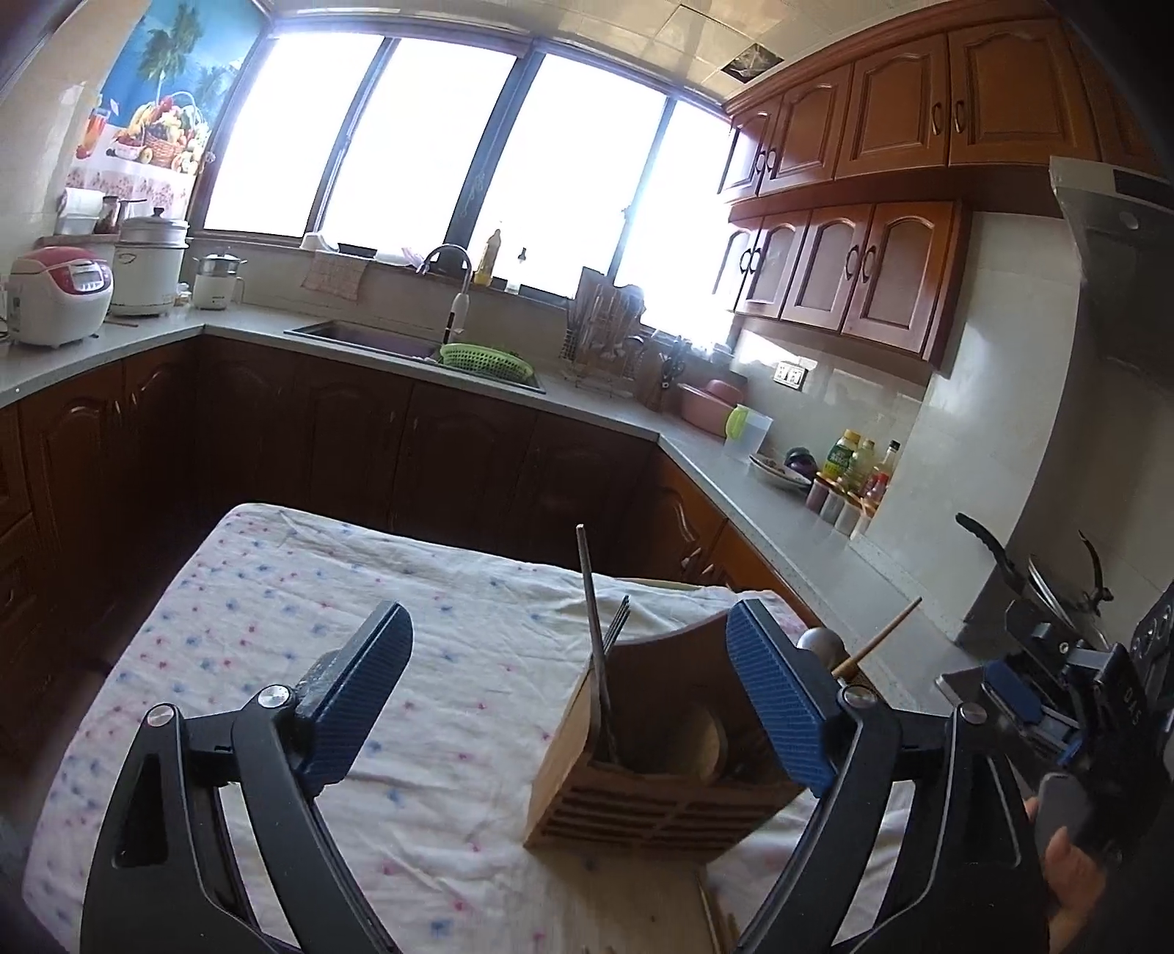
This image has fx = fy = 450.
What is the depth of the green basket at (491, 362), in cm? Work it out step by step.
Actual span ≈ 29.4 cm
Edges: (440, 350), (534, 373)
Apparent span = √((534 - 440)² + (373 - 350)²) = 97 px
Depth = focal length · actual span / apparent span = 450 · 29.4 / 97 = 136.4 cm
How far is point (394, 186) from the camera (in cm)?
150.9
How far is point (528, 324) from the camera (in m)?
1.634
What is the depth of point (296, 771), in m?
0.054
